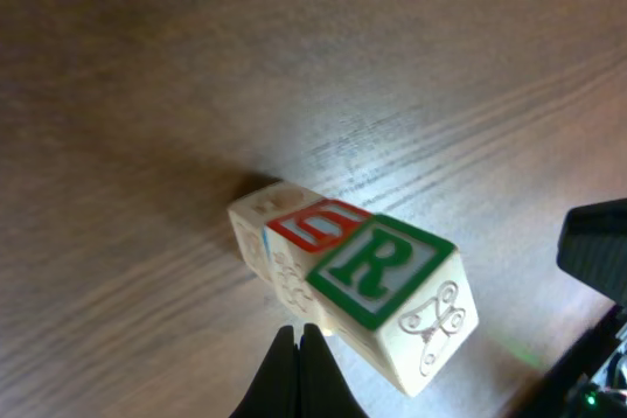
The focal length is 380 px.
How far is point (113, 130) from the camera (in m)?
0.124
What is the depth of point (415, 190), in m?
0.212
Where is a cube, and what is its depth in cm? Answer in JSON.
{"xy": [390, 287], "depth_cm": 9.0}
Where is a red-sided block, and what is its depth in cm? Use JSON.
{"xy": [315, 227], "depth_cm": 12.1}
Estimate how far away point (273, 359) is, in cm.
7.5
